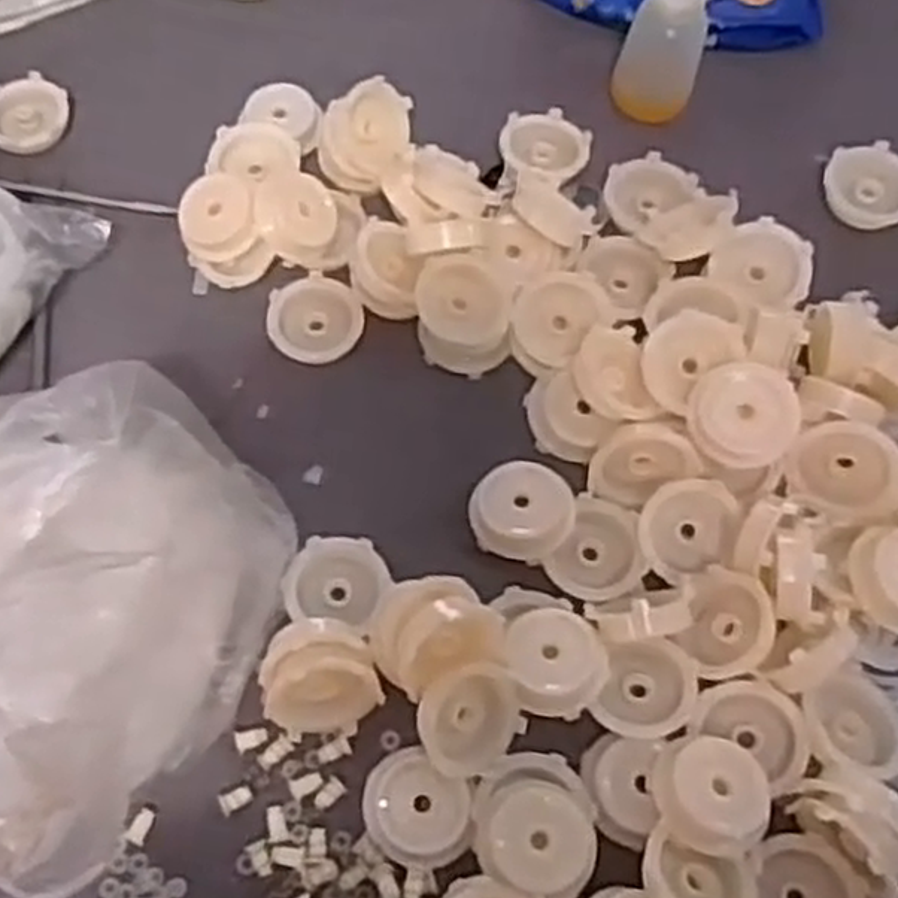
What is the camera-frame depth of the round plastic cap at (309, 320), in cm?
64.4
